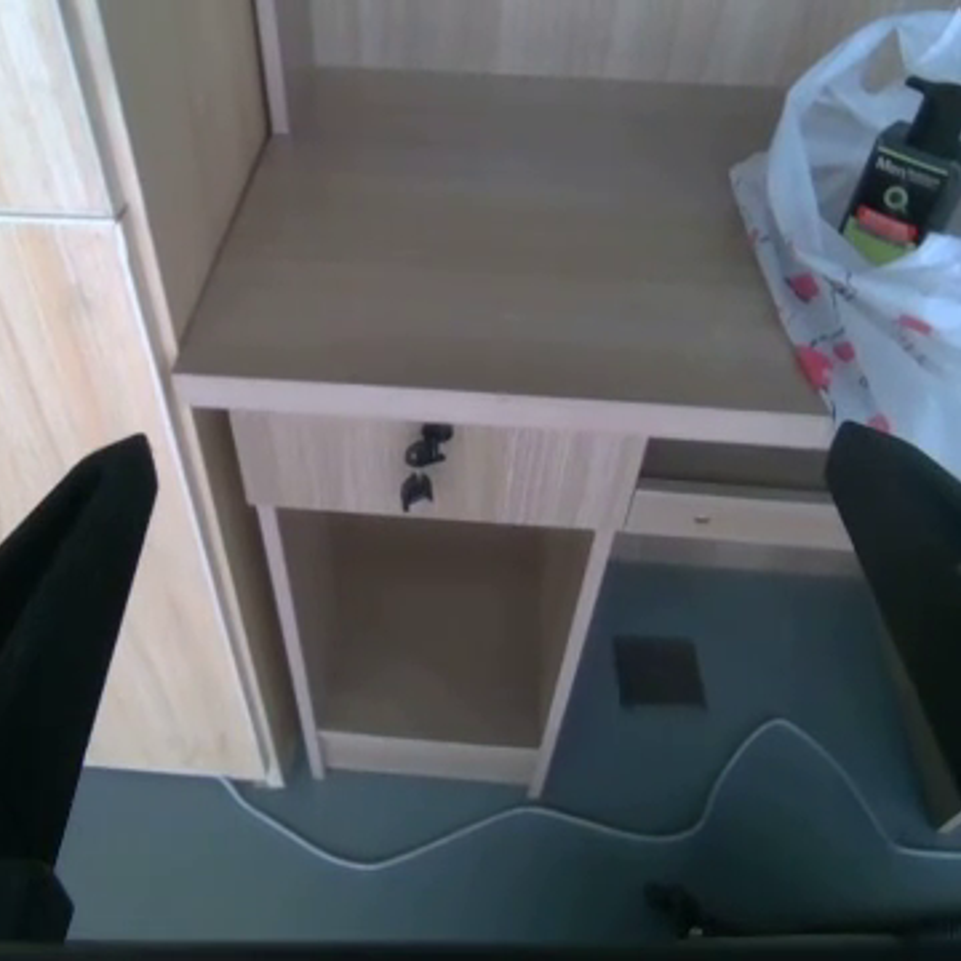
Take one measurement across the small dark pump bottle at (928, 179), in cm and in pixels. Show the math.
Real size ≈ 6.4 cm
Edges: (874, 151), (959, 195)
Size in pixels = sqrt((959 - 874)^2 + (195 - 151)^2) = 96 px
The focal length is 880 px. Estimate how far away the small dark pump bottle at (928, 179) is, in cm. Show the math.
Distance = focal length * real size / size in pixels = 880 * 6.4 / 96 = 58.7 cm
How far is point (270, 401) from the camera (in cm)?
56.9
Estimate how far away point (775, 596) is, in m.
1.24
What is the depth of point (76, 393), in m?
0.58
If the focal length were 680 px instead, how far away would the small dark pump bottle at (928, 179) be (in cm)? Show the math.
Distance = focal length * real size / size in pixels = 680 * 6.4 / 96 = 45.3 cm
